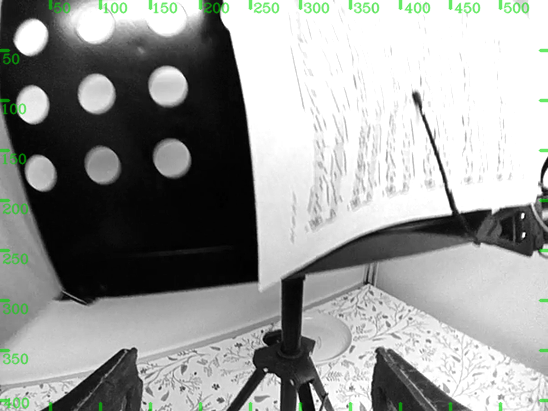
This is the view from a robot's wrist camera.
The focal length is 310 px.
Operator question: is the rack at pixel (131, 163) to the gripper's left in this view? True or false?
true

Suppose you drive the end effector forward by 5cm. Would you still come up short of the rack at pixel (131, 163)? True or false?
true

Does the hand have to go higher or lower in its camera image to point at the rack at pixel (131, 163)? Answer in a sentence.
The gripper should go up.

